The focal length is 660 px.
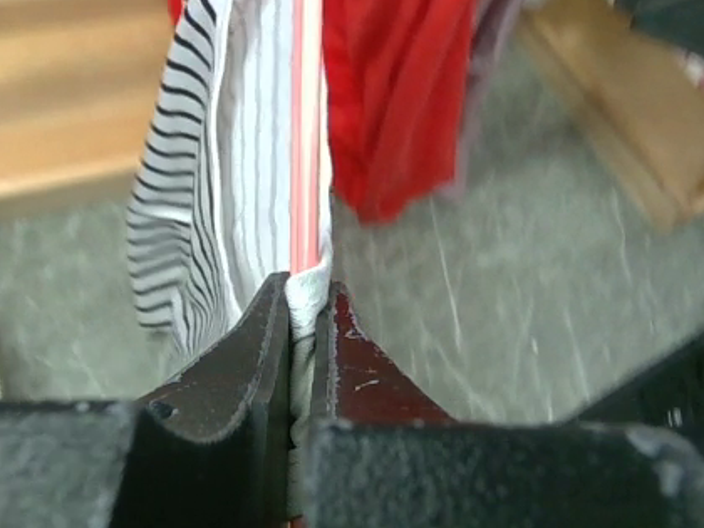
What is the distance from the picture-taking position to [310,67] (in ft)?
0.430

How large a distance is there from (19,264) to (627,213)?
655 millimetres

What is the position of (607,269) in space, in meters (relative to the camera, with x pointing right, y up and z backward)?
(0.284, -0.005, -0.736)

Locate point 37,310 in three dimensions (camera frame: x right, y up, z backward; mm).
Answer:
(-279, -41, -578)

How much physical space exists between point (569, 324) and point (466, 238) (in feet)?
0.454

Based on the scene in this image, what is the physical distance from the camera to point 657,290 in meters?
0.740

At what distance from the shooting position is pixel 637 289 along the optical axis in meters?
0.735

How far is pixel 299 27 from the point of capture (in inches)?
5.24

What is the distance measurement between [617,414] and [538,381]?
0.090 meters

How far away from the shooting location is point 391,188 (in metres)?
0.611

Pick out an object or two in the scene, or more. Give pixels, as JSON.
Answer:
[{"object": "fabric", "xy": [200, 180]}, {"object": "thin pink hanger wire", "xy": [305, 62]}]

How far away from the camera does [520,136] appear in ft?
2.556

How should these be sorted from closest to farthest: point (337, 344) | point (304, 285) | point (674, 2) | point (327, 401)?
1. point (327, 401)
2. point (337, 344)
3. point (304, 285)
4. point (674, 2)

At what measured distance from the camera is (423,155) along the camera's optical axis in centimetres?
58.4

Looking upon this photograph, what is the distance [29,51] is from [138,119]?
13.9 cm

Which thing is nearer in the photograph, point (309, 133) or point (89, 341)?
point (309, 133)

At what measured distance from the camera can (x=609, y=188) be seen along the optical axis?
0.780 metres

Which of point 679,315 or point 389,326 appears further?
point 679,315
